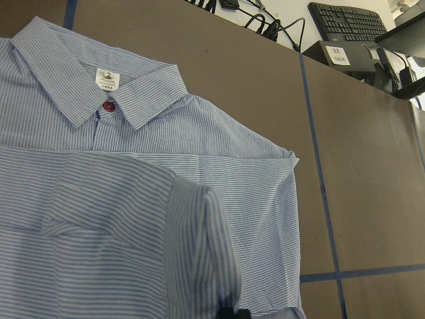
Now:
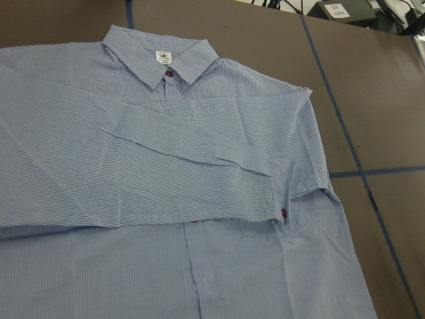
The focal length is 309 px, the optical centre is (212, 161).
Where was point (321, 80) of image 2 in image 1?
[310, 142]
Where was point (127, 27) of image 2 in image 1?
[62, 25]
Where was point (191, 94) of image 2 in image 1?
[135, 143]
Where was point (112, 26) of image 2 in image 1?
[36, 18]
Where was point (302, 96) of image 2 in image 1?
[286, 164]
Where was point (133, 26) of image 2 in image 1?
[71, 26]
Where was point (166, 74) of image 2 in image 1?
[104, 106]
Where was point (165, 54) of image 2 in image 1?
[110, 76]
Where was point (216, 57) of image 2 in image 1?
[184, 93]
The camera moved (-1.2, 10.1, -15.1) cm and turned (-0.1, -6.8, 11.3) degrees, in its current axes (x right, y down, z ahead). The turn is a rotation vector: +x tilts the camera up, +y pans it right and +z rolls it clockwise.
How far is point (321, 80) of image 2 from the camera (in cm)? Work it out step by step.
In image 1: (310, 142)
Lens distortion: small
Corrected for the turn = (310, 142) rotated by (0.1, 6.8, -11.3) degrees = (346, 117)
Shift in y = 117 − 80 = 37 px
Pixels from centre = 117 − 161 = -44 px
Depth = (focal length × move down − pixels from centre × move ahead) ÷ shift = (309 × 10.1 − (-44) × (-15.1)) ÷ 37 = (3120.9 − 664.4) ÷ 37 = 2456.5 ÷ 37 = 66.4 cm
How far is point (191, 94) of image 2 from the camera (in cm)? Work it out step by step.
In image 1: (135, 143)
Lens distortion: small
Corrected for the turn = (135, 143) rotated by (0.1, 6.8, -11.3) degrees = (171, 154)
Shift in y = 154 − 94 = 60 px
Pixels from centre = 154 − 161 = -7 px
Depth = (focal length × move down − pixels from centre × move ahead) ÷ shift = (309 × 10.1 − (-7) × (-15.1)) ÷ 60 = (3120.9 − 105.7) ÷ 60 = 3015.2 ÷ 60 = 50.3 cm
